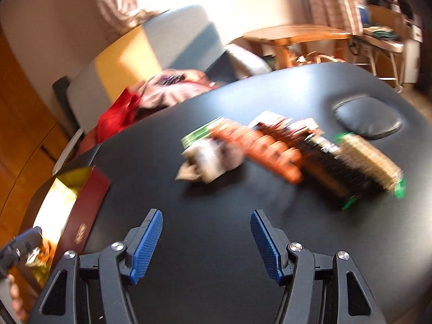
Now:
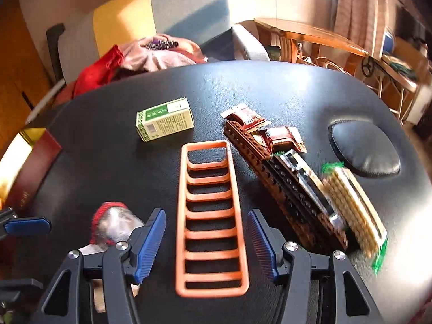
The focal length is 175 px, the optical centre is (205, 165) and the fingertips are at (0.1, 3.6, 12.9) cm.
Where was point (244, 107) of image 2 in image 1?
[268, 113]
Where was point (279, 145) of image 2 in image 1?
[301, 134]
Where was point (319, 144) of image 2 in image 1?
[330, 126]
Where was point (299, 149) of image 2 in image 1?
[316, 132]
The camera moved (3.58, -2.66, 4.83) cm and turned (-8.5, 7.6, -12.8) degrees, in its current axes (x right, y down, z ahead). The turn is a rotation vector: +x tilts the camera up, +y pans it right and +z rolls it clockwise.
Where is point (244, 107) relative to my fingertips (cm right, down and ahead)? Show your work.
Match in image 1: (268, 113)
Lens distortion: too large to triangulate
Depth ≈ 22.5 cm
Right of the camera ≈ 5.2 cm
Down from the camera ≈ -8.0 cm
Offset = (right, down, depth) - fingertips = (5.2, -8.0, 22.5) - (0.1, 3.6, 12.9) = (5.1, -11.6, 9.6) cm
Between the fingers? no
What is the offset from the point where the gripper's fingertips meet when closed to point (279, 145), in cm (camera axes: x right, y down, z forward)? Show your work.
Match in image 1: (301, 134)
Lens distortion: significant, but it mostly cancels in the depth
With the camera's turn undone = (301, 134) rotated by (8.5, -7.6, 12.8) degrees = (282, 129)
Parallax in y = 129 - 145 = -16 px
Pixels from centre = 129 - 165 = -36 px
Depth = (focal length × move down - pixels from centre × move ahead) / parallax = (175 × (-2.66) - (-36) × 4.83) / (-16) = (-465.5 - (-173.88)) / (-16) = -291.62 / (-16) = 18.2 cm
Right of the camera ≈ 8.3 cm
Down from the camera ≈ -2.2 cm
Offset = (right, down, depth) - fingertips = (8.3, -2.2, 18.2) - (0.1, 3.6, 12.9) = (8.2, -5.8, 5.3) cm
Between the fingers? no
